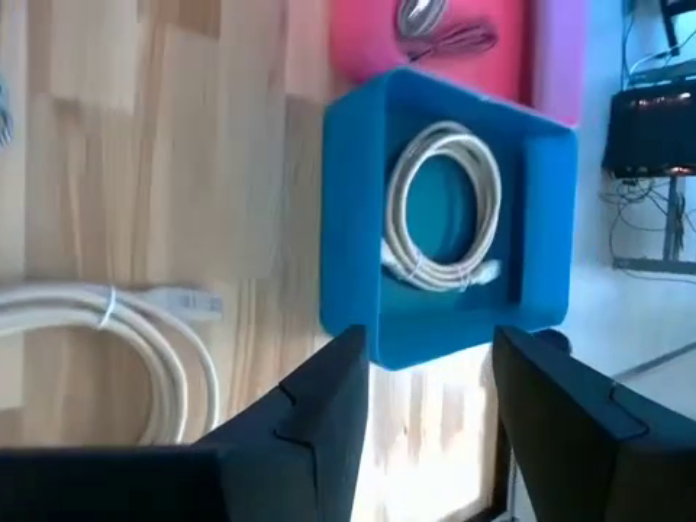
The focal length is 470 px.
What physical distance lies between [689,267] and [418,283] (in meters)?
2.81

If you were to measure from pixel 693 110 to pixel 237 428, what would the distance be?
9.486 ft

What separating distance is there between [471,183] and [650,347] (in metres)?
3.56

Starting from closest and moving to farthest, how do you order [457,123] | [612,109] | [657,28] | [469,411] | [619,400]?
[619,400], [457,123], [469,411], [612,109], [657,28]

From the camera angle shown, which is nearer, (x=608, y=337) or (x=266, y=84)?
(x=266, y=84)

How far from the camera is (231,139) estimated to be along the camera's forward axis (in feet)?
0.94

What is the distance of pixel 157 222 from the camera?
0.26 m

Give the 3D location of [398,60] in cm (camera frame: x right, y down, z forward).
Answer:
(3.0, -11.9, 27.6)

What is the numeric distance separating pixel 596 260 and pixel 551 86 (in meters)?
2.43

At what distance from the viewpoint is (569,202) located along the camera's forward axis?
43.3 centimetres

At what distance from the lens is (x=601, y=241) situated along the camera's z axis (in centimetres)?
256.3

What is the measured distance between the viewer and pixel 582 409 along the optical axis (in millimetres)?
63

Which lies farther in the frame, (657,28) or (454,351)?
(657,28)

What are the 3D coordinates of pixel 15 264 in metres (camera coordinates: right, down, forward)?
(-0.150, 0.002, 0.227)

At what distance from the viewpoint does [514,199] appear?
1.539 feet

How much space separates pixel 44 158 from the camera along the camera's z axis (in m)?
0.23

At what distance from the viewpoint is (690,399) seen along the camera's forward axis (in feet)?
12.97

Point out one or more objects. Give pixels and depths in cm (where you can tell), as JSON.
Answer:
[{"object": "cream cable", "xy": [80, 337]}, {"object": "white cable", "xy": [445, 210]}, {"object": "blue bin", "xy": [354, 218], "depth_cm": 30.0}]
